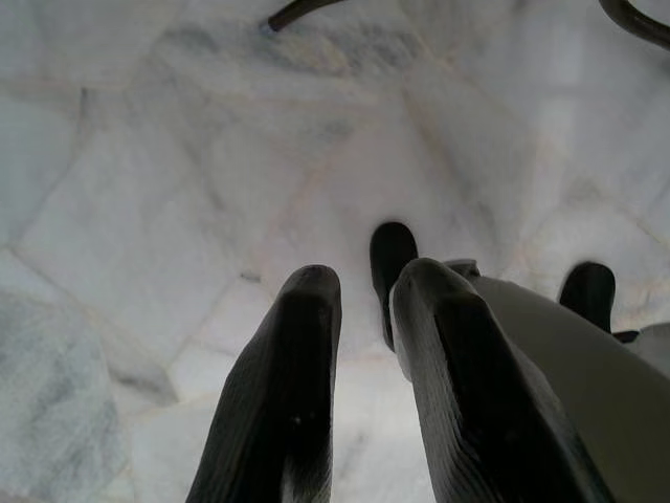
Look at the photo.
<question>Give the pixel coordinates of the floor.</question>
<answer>(156,156)</answer>
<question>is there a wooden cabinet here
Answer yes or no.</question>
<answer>No.</answer>
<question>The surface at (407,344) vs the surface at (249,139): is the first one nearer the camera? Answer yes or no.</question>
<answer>Yes.</answer>
